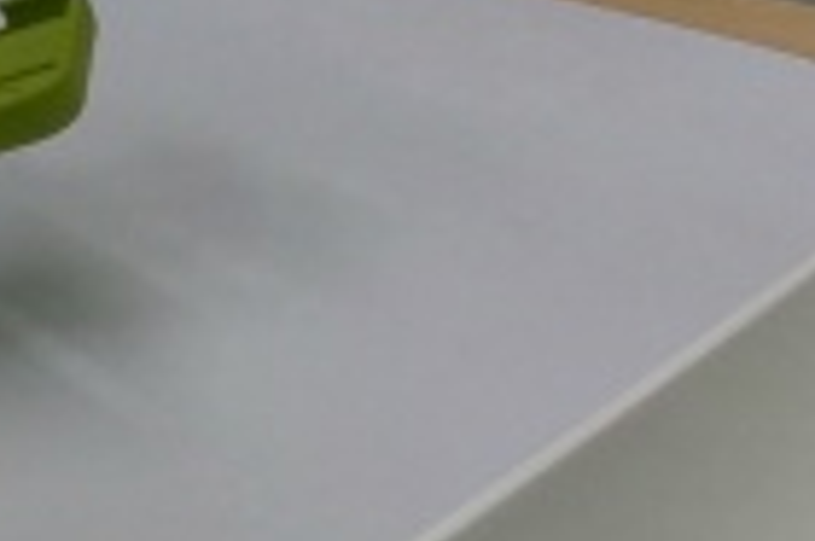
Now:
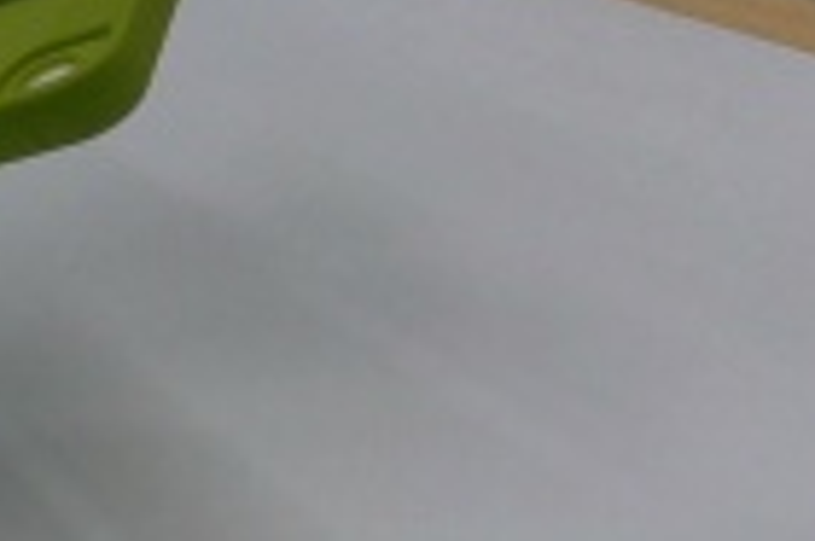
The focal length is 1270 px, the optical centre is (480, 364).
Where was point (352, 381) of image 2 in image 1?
[225, 346]
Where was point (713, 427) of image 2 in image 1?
[572, 371]
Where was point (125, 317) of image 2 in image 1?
[5, 299]
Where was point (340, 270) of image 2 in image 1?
[219, 246]
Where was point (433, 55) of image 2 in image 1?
[322, 45]
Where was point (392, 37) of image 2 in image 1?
[283, 30]
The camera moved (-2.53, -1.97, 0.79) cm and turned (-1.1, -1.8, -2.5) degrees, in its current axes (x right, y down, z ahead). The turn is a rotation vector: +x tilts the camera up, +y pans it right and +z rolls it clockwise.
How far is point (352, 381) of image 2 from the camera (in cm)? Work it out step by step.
In image 1: (225, 346)
Lens distortion: small
Corrected for the turn = (225, 346) rotated by (1.1, 1.8, 2.5) degrees = (268, 312)
Disparity in x = 268 - 352 = -84 px
Pixels from centre = 268 - 480 = -212 px
Depth = (focal length * move right - pixels from centre * move ahead) / disparity = (1270 * (-2.53) - (-212) * 0.79) / (-84) = (-3213.1 - (-167.48)) / (-84) = -3045.62 / (-84) = 36.3 cm
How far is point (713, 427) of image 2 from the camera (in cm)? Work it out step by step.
In image 1: (572, 371)
Lens distortion: small
Corrected for the turn = (572, 371) rotated by (1.1, 1.8, 2.5) degrees = (612, 351)
Disparity in x = 612 - 713 = -101 px
Pixels from centre = 612 - 480 = 132 px
Depth = (focal length * move right - pixels from centre * move ahead) / disparity = (1270 * (-2.53) - 132 * 0.79) / (-101) = (-3213.1 - 104.28) / (-101) = -3317.38 / (-101) = 32.8 cm
